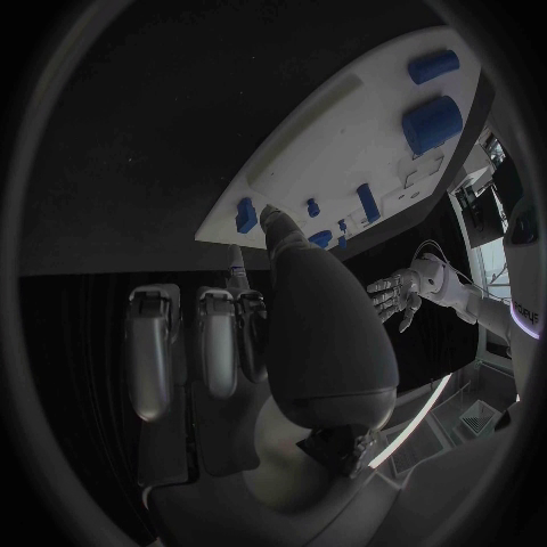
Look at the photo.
Operator: Tell me how far into the scene the spot located at 247,213 sits, measured from the camera. Reply in plain English.
Robot: The camera depth at the spot located at 247,213 is 15 cm.
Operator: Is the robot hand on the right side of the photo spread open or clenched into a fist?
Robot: The hand on the right is spread open.
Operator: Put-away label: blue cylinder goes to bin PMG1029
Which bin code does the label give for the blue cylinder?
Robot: Bin PMG1029
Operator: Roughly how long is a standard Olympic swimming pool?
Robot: A standard Olympic swimming pool is 50 metres long.
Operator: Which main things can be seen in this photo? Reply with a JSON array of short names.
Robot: ["robot fingers", "second robot hand", "white board", "blue pieces", "black curtain"]
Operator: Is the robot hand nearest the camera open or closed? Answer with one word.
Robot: Open
